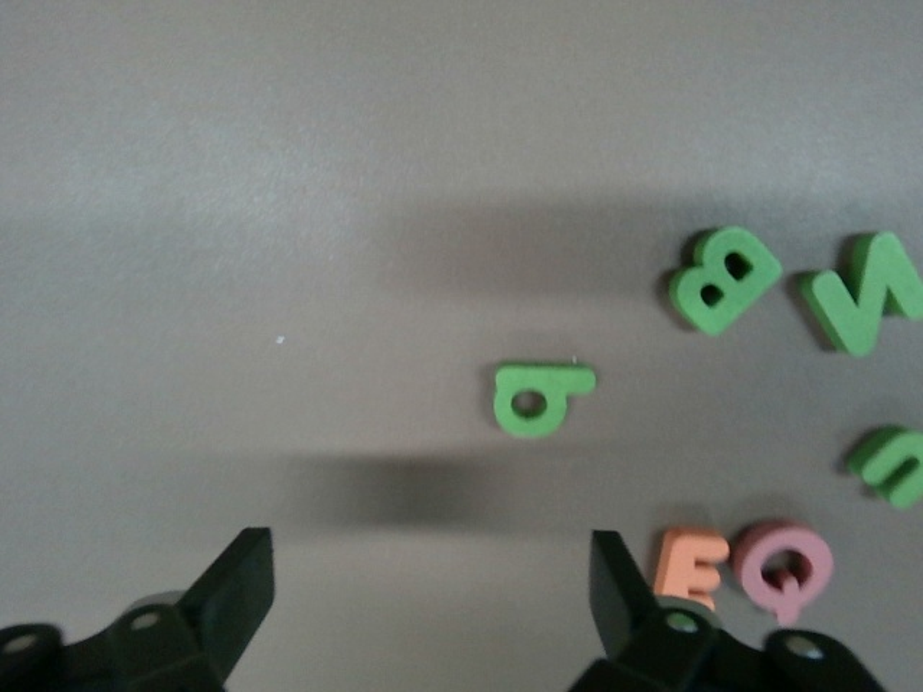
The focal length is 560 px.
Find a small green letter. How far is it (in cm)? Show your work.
Pixel: (713, 291)
Opposite edges: (683, 315), (759, 240)
Apparent size = √((759 - 683)² + (315 - 240)²) = 107 px
Real size ≈ 3.2 cm
Depth = focal length · real size / apparent size = 560 · 3.2 / 107 = 16.7 cm
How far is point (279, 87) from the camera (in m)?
0.17
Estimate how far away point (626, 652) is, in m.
0.09
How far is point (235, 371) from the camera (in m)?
0.19
